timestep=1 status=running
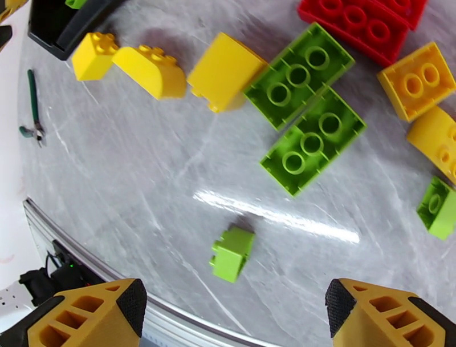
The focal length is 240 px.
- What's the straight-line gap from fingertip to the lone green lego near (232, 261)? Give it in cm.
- About 8.1 centimeters.
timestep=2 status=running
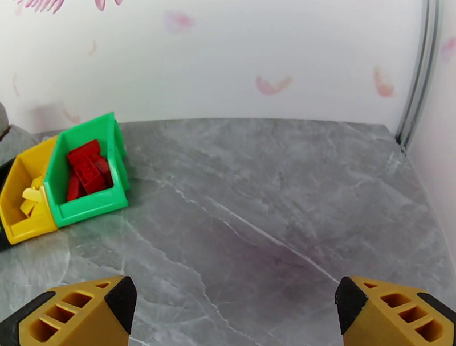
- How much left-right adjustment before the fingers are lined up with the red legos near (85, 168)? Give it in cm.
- Left by 23.2 centimeters.
